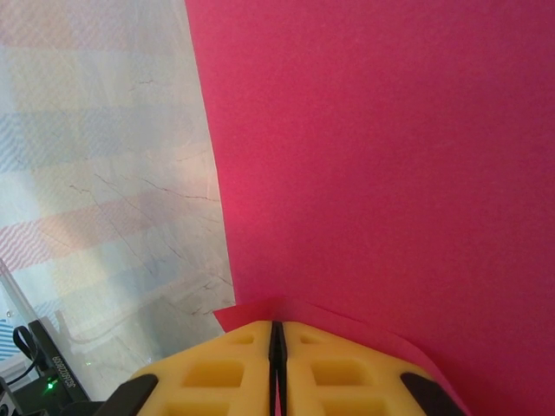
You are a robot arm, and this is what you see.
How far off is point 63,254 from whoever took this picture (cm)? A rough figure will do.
23cm
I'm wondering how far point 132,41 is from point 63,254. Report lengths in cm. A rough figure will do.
18cm
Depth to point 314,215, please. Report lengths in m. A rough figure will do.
0.07m
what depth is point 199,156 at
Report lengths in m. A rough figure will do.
0.10m
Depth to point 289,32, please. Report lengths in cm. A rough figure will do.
7cm
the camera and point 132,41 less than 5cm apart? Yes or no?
no
